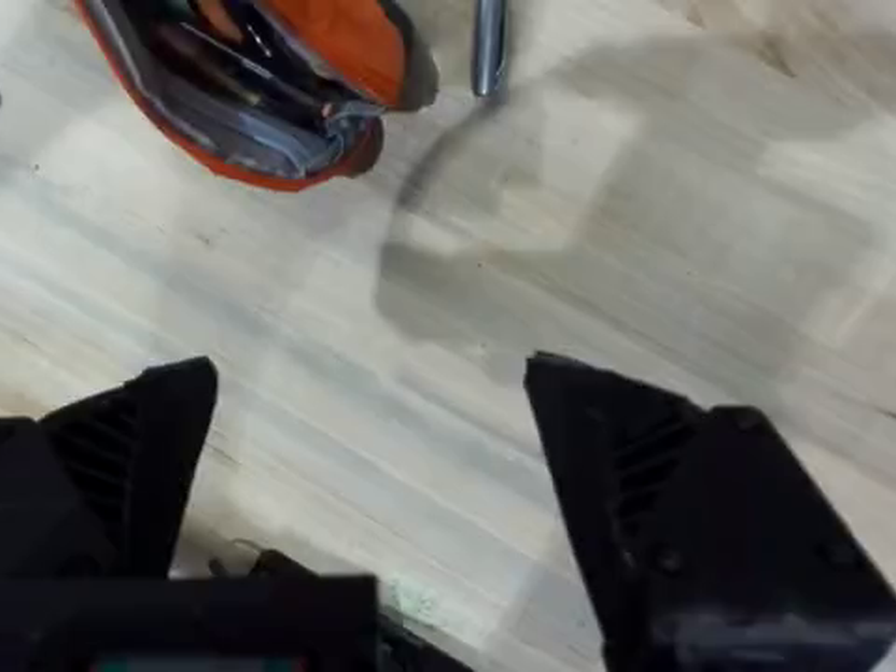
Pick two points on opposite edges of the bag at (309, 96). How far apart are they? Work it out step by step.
Real size ≈ 14.3 cm
Edge pixels: (131, 96), (434, 96)
Size in the image = 434 - 131 = 303 px
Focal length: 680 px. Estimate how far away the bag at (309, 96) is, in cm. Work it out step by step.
Distance = focal length · real size / size in the image = 680 · 14.3 / 303 = 32.1 cm
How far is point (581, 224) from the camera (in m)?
0.338
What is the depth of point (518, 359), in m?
0.370
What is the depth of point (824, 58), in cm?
29.1
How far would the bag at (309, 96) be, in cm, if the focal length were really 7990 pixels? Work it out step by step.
Distance = focal length · real size / size in the image = 7990 · 14.3 / 303 = 377.1 cm
